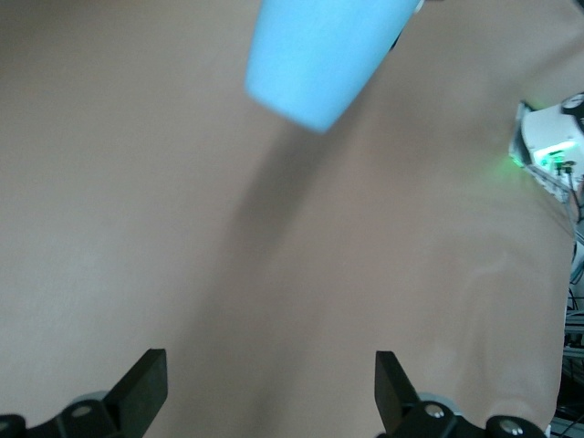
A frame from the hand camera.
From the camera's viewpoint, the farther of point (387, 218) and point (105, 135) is point (387, 218).
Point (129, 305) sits 43 cm from the camera.
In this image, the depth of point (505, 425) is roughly 9 cm.
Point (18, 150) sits 42 cm from the camera.
